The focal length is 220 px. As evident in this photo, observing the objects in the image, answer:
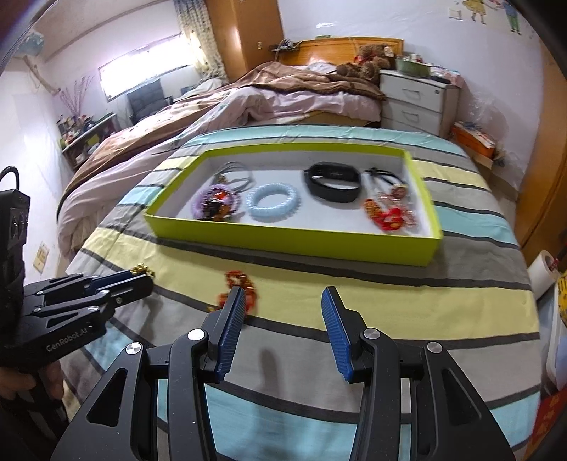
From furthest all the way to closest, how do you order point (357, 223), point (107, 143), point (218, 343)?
point (107, 143) → point (357, 223) → point (218, 343)

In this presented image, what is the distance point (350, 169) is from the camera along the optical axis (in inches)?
8.92

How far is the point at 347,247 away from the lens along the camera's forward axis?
0.155 m

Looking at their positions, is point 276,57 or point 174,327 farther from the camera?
point 276,57

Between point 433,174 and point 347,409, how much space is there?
0.284m

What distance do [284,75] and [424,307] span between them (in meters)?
1.924

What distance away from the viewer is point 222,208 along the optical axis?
0.207 m

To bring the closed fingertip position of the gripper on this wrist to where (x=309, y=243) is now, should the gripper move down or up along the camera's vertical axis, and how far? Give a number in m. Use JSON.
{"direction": "up", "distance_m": 0.033}

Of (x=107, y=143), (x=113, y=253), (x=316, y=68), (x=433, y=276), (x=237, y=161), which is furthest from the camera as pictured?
(x=316, y=68)

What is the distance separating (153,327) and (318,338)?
132 mm

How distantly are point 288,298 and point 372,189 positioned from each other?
0.152 m

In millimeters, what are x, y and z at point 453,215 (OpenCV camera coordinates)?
(184, -25, 179)

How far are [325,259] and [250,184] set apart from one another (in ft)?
0.464

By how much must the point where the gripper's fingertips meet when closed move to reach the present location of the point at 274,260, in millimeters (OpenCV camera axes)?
(-7, -18, 50)

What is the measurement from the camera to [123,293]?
0.132 meters

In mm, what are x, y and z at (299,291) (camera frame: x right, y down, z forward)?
(13, 39, 158)

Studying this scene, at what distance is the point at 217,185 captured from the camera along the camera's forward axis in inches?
9.93

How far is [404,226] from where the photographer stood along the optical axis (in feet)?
0.585

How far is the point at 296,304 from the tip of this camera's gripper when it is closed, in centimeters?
2.6

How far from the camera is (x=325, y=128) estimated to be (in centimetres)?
36.1

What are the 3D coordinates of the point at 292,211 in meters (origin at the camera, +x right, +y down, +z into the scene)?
(0.010, -0.027, 0.214)

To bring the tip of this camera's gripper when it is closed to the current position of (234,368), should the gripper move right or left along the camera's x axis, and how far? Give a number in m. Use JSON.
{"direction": "left", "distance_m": 0.032}

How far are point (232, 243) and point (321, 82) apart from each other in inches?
52.85

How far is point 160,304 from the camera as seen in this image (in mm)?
164

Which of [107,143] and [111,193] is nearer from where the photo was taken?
[111,193]

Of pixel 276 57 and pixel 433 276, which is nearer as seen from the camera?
pixel 433 276

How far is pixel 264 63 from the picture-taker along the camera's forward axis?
1.733m
